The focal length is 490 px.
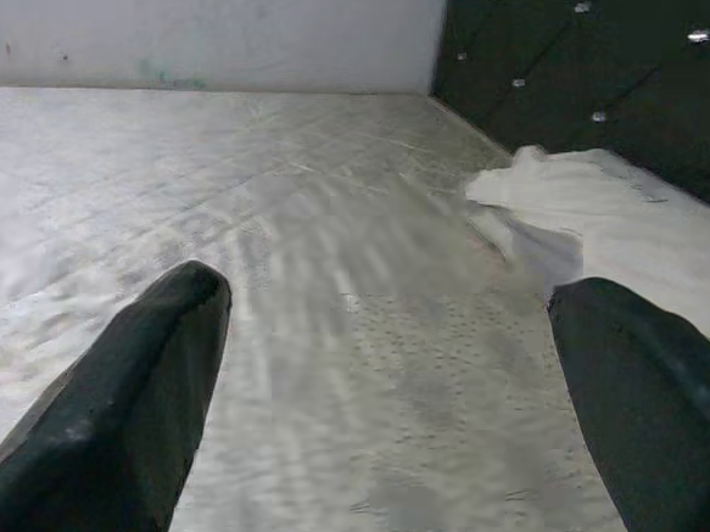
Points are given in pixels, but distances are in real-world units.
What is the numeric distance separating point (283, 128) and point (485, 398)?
2.835 ft

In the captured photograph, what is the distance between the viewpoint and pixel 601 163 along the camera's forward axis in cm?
83.0

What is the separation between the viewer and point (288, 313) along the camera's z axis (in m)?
0.672

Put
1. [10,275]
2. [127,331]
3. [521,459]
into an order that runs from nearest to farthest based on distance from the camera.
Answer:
[127,331]
[521,459]
[10,275]

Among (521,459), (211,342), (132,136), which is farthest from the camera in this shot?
(132,136)

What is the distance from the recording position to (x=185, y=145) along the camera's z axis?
42.14 inches

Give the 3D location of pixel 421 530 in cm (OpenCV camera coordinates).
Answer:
(6.1, 24.2, 45.3)

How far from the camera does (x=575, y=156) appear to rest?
0.858 meters

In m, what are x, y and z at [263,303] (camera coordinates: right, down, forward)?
(-0.125, 0.052, 0.679)

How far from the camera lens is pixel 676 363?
0.226 feet

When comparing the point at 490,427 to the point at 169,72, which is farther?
the point at 169,72

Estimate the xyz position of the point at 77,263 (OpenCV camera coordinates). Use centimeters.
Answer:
(-39.5, -0.3, 70.2)

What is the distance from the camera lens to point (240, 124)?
120.9 centimetres

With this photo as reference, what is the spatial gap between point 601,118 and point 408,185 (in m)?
0.400

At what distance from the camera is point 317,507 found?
1.504 feet

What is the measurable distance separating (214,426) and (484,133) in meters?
1.093

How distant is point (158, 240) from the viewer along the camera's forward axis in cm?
77.0

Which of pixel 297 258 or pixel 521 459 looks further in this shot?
pixel 297 258

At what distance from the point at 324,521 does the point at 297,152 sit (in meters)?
0.829

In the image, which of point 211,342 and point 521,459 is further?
point 521,459

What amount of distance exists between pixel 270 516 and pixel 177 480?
419 mm

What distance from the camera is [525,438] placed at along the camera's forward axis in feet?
1.818

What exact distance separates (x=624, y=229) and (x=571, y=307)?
667mm
